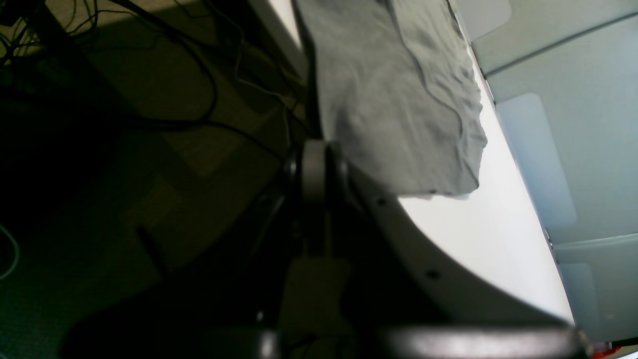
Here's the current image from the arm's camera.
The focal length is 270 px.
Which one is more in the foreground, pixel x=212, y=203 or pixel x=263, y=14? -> pixel x=263, y=14
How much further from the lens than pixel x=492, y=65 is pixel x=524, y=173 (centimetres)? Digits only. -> 13.7
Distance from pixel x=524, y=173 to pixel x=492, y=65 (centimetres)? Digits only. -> 38.3
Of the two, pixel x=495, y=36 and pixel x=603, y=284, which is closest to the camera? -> pixel x=495, y=36
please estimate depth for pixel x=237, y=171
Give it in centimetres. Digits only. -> 89.9
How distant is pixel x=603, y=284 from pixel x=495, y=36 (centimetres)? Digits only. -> 105.6
